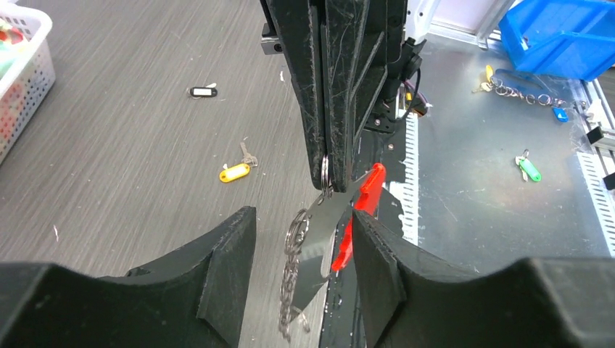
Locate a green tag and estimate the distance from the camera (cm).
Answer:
(529, 167), 58.4 cm

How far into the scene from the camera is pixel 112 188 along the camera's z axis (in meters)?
0.457

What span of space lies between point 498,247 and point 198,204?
1.552ft

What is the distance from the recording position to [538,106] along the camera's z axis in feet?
2.246

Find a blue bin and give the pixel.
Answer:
(565, 29)

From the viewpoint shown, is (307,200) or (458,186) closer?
(307,200)

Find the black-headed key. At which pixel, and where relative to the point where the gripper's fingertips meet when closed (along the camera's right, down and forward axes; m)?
(203,91), offset (-0.187, -0.171, 0.420)

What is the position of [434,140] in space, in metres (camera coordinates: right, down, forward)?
(0.242, -0.068, 0.593)

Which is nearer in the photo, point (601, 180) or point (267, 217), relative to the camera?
point (267, 217)

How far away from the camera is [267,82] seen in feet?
1.996

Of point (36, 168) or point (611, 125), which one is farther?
point (611, 125)

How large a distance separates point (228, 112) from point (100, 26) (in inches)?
13.28

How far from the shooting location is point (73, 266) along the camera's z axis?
0.398 metres

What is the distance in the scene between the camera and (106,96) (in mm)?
537

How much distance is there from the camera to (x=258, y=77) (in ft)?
2.006

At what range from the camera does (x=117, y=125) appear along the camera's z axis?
511 mm

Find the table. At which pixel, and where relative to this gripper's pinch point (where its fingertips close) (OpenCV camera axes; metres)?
[234,171], offset (-0.112, -0.025, 0.345)

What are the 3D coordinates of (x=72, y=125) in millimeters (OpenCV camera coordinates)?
(-377, -81, 499)

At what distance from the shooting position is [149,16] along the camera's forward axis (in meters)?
0.656

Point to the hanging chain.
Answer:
[291,268]

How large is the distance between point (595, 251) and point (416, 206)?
31.3 cm

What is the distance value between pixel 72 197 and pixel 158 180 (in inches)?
4.57
